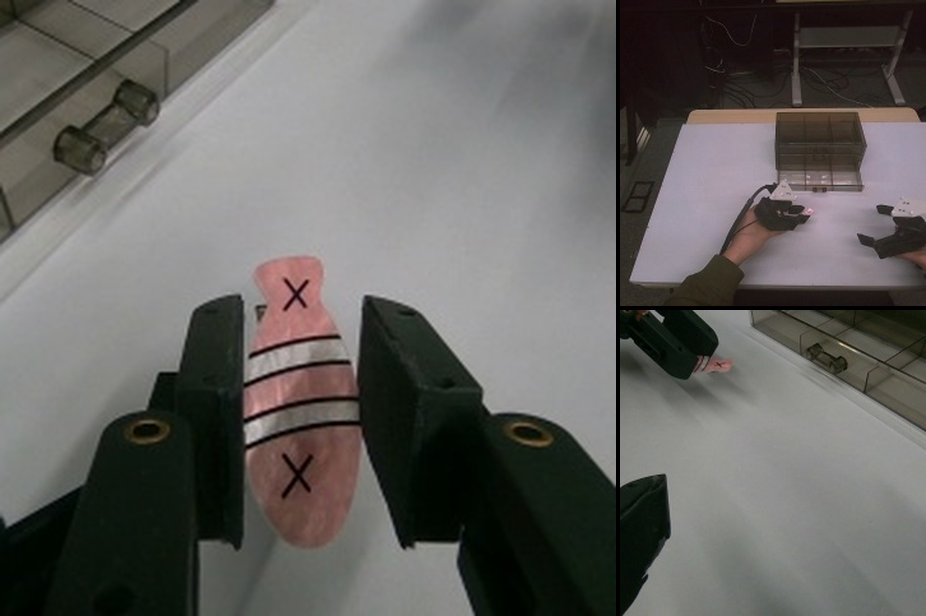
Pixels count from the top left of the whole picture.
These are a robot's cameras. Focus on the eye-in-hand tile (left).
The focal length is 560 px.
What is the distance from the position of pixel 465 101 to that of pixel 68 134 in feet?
0.470

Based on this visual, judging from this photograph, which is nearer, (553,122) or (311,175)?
(311,175)

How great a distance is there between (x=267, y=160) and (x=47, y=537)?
14.0 centimetres

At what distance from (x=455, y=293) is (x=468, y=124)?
0.076 metres

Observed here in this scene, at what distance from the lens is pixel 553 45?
0.795 ft

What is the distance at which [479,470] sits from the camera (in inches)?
2.62

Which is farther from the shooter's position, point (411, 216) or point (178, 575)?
point (411, 216)

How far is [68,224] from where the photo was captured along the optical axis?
150 mm

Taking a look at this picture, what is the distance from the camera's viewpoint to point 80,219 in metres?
0.152

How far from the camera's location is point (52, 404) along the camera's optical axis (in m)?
0.124

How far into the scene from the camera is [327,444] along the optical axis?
9.8cm

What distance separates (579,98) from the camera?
0.737 feet

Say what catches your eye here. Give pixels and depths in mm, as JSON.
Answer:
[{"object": "handle", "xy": [103, 124], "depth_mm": 150}]

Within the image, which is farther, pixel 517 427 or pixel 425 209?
pixel 425 209

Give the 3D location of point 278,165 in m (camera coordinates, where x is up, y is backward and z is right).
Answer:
(0.045, -0.177, -0.010)

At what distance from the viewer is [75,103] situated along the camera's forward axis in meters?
0.140

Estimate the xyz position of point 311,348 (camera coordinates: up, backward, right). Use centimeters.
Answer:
(-0.7, -10.2, 0.0)

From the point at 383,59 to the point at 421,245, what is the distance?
0.292ft
